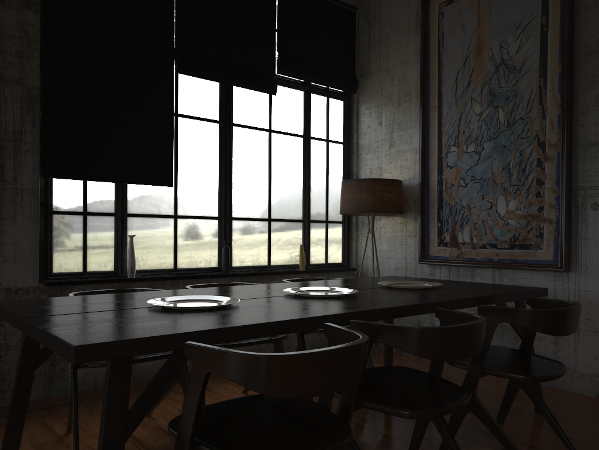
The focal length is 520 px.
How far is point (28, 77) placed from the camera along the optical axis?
4314 mm

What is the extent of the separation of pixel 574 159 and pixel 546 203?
463 mm

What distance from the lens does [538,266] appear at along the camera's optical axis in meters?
4.86

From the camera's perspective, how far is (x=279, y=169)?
242 inches

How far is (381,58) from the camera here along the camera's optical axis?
6.53 meters

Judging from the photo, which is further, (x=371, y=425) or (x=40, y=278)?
(x=40, y=278)

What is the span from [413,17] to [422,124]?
1.34 metres

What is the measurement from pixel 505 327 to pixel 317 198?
8.72 feet

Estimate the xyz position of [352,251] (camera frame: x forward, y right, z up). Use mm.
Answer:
(6858, 700, -123)

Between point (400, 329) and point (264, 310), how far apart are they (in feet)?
2.53

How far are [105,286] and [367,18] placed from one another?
4668mm

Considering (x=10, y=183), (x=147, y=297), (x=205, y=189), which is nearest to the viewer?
(x=147, y=297)

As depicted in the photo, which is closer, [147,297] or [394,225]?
[147,297]

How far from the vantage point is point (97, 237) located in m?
4.80

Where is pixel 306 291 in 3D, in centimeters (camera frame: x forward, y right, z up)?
(378, 5, -36)

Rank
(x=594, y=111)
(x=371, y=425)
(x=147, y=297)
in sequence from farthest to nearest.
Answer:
(x=594, y=111) > (x=371, y=425) > (x=147, y=297)

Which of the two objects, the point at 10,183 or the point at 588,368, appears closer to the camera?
the point at 10,183

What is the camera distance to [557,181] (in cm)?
480

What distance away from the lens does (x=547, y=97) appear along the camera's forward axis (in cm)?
487

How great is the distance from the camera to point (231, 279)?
5.61 meters

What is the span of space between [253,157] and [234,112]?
535 mm

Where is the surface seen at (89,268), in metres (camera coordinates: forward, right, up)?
(4.75, -1.92, -0.24)

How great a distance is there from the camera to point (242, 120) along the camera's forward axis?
5794 millimetres
